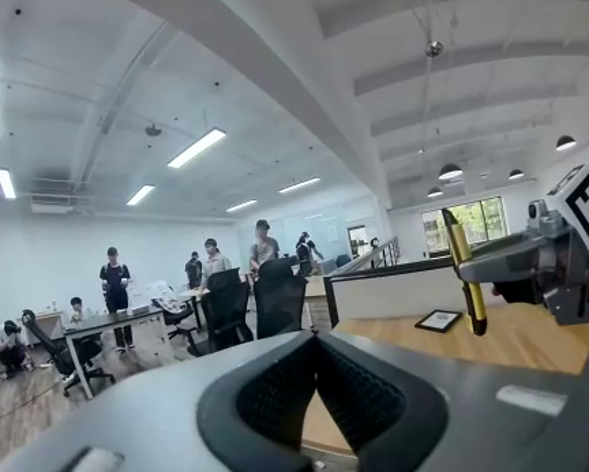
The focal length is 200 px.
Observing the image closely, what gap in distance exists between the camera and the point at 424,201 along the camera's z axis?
233.96 inches

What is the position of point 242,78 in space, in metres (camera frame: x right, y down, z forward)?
(-0.812, -2.270, 2.555)

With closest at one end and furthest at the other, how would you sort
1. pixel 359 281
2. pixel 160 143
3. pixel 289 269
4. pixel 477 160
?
pixel 359 281 → pixel 289 269 → pixel 160 143 → pixel 477 160

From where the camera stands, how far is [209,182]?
19.220 ft

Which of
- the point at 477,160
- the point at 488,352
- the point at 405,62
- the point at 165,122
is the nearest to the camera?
the point at 488,352

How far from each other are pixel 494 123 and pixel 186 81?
23.768 feet

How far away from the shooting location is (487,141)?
4438 millimetres

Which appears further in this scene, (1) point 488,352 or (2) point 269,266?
(2) point 269,266

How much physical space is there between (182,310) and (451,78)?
664.9cm

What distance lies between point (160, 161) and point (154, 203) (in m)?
1.431

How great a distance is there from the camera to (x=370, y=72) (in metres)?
2.746

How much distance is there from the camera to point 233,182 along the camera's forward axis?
6.277 metres

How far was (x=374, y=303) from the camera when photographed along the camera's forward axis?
107.4 centimetres

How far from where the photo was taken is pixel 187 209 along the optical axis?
232.71 inches

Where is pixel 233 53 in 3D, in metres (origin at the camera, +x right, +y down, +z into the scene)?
(-0.315, -0.868, 0.792)

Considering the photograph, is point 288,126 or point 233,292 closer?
point 233,292

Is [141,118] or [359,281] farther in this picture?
[141,118]

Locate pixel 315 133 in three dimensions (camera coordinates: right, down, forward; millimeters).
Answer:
(168, -892, 1663)

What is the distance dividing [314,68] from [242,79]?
185.3cm

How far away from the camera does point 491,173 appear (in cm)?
504.0

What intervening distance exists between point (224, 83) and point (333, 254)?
4965 mm

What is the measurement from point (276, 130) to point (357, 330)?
418.0 cm

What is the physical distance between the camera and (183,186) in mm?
5666
